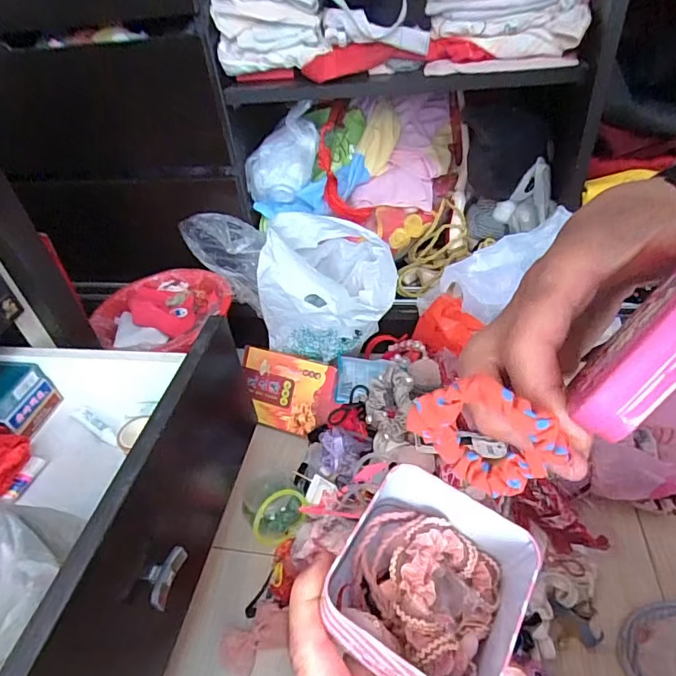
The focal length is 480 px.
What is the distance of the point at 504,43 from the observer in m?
0.599

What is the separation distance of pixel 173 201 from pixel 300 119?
0.821 ft

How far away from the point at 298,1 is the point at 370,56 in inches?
4.21

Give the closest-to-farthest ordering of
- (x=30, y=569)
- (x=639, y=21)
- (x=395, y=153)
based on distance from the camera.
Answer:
(x=30, y=569) → (x=639, y=21) → (x=395, y=153)

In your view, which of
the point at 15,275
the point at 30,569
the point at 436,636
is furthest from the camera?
the point at 15,275

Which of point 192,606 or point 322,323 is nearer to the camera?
point 192,606

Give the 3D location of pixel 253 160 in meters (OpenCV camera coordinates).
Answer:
(-0.128, -0.268, 0.725)

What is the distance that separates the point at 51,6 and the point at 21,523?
26.25 inches

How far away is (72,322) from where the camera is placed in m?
0.543

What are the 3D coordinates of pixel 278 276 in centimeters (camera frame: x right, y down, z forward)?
(-7.4, -7.6, 59.6)

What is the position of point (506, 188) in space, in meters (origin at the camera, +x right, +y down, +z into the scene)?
(0.252, -0.223, 0.719)

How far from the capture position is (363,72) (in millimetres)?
616

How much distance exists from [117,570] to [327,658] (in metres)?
0.382

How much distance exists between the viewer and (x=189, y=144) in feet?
2.313

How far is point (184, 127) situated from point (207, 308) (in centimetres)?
26.5

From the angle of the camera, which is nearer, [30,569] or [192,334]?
[30,569]

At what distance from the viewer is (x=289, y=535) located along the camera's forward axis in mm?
554

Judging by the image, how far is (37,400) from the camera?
493 mm

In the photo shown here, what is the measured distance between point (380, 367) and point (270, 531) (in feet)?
0.787

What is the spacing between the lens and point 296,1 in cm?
58.9

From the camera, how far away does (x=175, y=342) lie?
0.610 meters

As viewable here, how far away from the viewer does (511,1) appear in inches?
22.97
